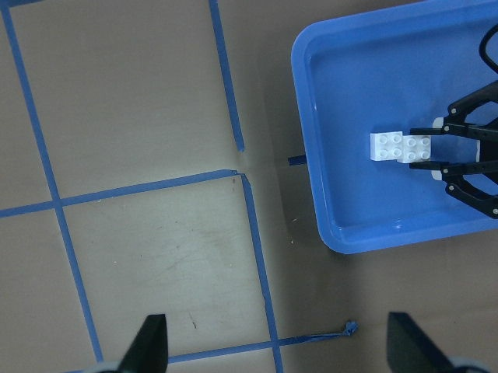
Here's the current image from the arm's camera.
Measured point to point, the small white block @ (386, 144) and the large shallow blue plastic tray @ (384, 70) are 87 millimetres apart.
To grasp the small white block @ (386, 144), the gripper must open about 36 millimetres.
